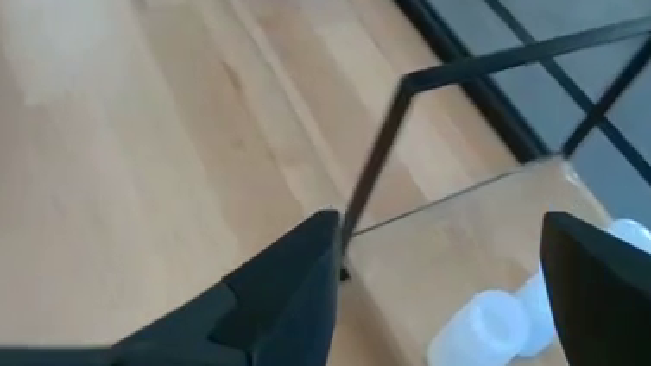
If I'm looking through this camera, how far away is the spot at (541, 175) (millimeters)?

roughly 399mm

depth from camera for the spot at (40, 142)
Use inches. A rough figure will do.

roughly 15in

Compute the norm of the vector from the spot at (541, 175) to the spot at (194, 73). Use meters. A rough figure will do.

roughly 0.28m

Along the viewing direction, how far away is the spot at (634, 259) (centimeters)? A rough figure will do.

roughly 8cm

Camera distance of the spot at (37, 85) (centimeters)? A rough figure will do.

roughly 41cm

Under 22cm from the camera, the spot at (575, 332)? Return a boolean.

true

